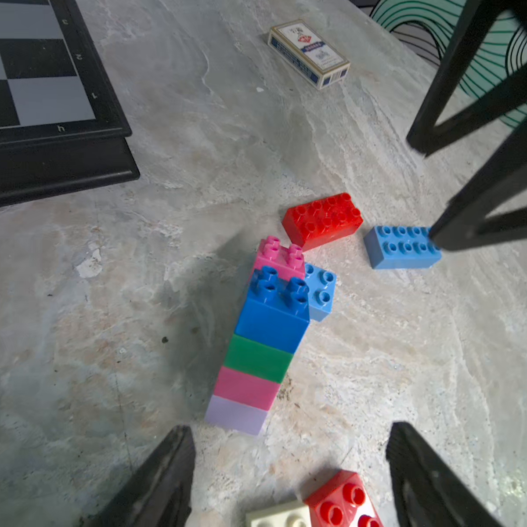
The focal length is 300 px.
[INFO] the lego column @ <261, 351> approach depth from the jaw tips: 0.050 m
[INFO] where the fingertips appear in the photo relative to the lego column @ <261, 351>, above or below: below
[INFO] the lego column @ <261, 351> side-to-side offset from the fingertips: 0.014 m to the left
